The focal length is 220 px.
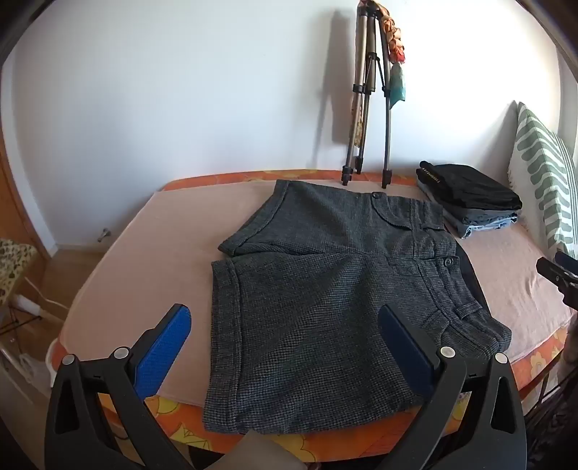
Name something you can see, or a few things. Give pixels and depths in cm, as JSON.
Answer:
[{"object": "pink towel", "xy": [152, 260], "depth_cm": 34.0}]

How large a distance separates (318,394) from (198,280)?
0.23 metres

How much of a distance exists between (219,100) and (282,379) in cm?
62.4

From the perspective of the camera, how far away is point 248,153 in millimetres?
602

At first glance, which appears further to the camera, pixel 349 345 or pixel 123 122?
pixel 123 122

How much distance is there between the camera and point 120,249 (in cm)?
36.8

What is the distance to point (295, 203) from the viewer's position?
433 millimetres

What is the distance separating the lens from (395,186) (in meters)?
0.54

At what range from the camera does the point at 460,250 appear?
1.007 ft

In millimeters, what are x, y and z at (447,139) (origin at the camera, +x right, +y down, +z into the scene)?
(519, -320, 509)

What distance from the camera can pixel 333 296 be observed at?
245mm

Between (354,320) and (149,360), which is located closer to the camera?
(149,360)

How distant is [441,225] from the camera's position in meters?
0.36

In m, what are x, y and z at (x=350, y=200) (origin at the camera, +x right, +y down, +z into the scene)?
(0.134, -0.081, 0.434)

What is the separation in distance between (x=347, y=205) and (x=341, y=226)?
93 millimetres

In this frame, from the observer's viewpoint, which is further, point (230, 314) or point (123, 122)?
point (123, 122)

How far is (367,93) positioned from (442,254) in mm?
413

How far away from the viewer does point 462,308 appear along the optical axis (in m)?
0.23
